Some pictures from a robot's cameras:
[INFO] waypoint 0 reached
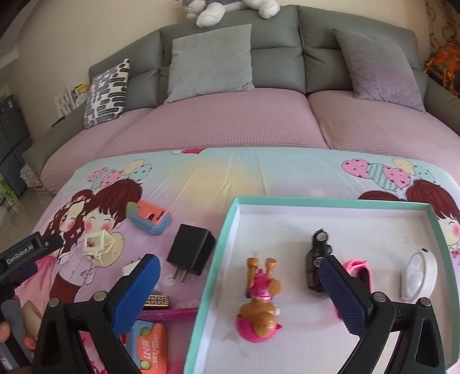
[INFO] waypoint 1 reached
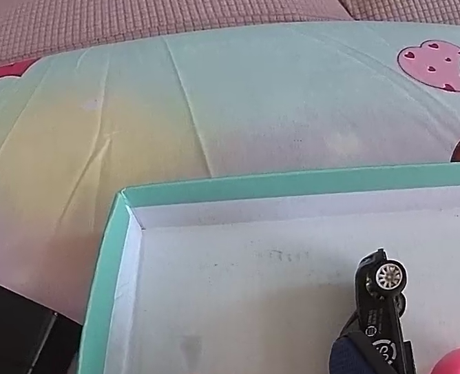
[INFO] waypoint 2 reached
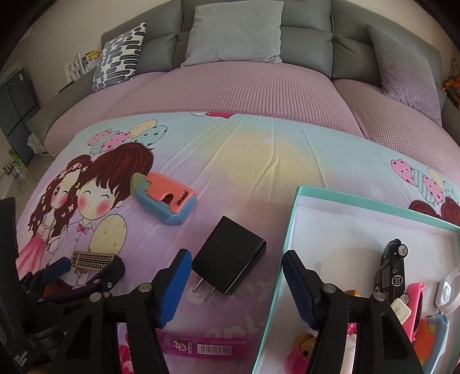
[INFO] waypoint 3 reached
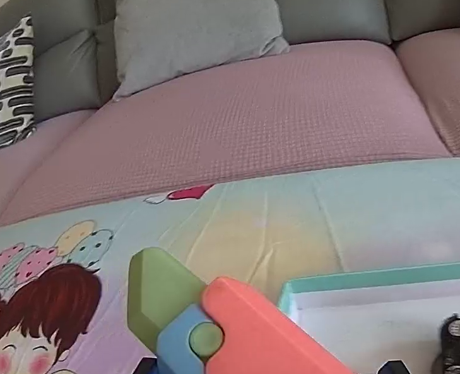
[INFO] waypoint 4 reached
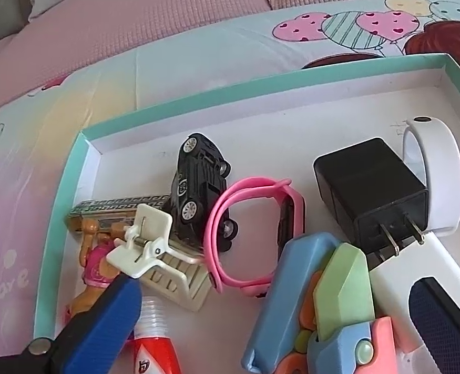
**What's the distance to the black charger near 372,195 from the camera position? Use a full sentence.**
The black charger near 372,195 lies at roughly 5.1 inches from the camera.

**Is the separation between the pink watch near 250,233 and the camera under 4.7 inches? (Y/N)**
N

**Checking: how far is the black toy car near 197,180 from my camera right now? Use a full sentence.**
From the viewpoint of this photo, the black toy car near 197,180 is 7.0 inches away.

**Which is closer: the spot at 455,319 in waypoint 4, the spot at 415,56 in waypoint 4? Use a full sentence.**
In the depth comparison of the spot at 455,319 in waypoint 4 and the spot at 415,56 in waypoint 4, the closer one is the spot at 455,319 in waypoint 4.

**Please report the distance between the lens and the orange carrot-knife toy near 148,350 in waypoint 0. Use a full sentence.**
The depth of the orange carrot-knife toy near 148,350 in waypoint 0 is 4.8 inches.

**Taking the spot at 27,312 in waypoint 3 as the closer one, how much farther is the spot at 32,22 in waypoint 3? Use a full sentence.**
With the spot at 27,312 in waypoint 3 set to zero depth, the spot at 32,22 in waypoint 3 sits at 26.5 inches.

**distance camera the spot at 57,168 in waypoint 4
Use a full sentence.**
The range from the camera to the spot at 57,168 in waypoint 4 is 10.9 inches.

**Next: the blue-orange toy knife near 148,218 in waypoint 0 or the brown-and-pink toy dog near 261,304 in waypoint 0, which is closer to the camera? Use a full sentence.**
Out of the blue-orange toy knife near 148,218 in waypoint 0 and the brown-and-pink toy dog near 261,304 in waypoint 0, closest to the camera is the brown-and-pink toy dog.

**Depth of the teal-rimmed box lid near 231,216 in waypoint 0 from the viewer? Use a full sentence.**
The estimated depth of the teal-rimmed box lid near 231,216 in waypoint 0 from the camera is 9.0 inches.

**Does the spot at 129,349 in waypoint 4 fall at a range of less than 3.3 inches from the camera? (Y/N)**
N

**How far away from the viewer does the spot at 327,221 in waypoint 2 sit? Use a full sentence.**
From the lens, the spot at 327,221 in waypoint 2 is about 6.2 inches away.

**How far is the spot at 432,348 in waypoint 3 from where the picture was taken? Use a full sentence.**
The distance from the camera to the spot at 432,348 in waypoint 3 is 7.8 inches.

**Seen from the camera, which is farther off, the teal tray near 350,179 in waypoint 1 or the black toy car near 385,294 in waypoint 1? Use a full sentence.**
Between the teal tray near 350,179 in waypoint 1 and the black toy car near 385,294 in waypoint 1, the more distant from the lens is the teal tray.

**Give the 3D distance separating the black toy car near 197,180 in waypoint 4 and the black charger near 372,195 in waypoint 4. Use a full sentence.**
Between the black toy car near 197,180 in waypoint 4 and the black charger near 372,195 in waypoint 4, the distance is 3.7 inches.

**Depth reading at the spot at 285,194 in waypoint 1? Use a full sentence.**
The camera is separated from the spot at 285,194 in waypoint 1 by 7.3 inches.

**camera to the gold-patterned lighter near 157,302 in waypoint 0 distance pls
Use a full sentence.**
Relative to the camera, the gold-patterned lighter near 157,302 in waypoint 0 sits at a depth of 6.5 inches.

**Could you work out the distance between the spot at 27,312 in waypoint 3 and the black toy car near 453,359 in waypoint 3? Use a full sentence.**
The distance separating the spot at 27,312 in waypoint 3 and the black toy car near 453,359 in waypoint 3 is roughly 15.3 inches.

